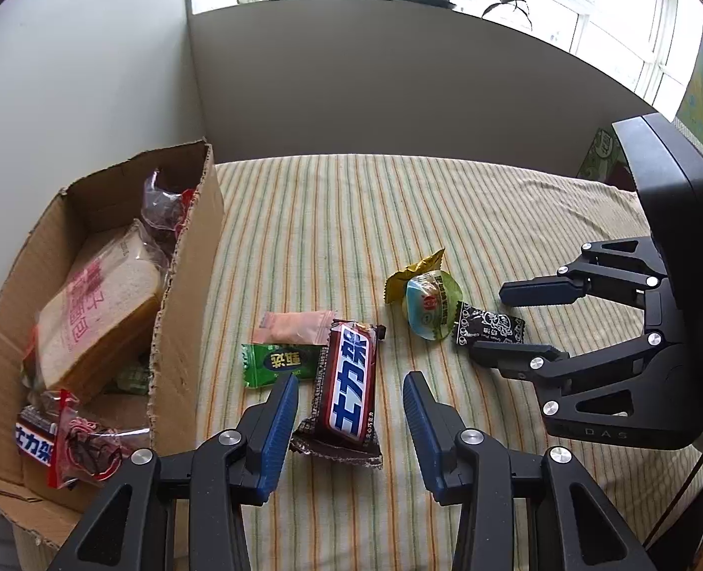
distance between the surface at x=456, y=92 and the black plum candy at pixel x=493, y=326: 65 centimeters
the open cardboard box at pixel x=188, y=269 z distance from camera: 14 centimeters
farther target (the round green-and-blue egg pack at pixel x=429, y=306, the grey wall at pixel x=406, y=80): the grey wall
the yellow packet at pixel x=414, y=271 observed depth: 17 centimeters
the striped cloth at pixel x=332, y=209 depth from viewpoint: 24 centimeters
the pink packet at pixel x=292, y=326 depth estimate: 16 centimeters
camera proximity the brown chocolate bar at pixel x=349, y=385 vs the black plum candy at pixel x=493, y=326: the brown chocolate bar
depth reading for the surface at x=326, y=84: 56 centimeters
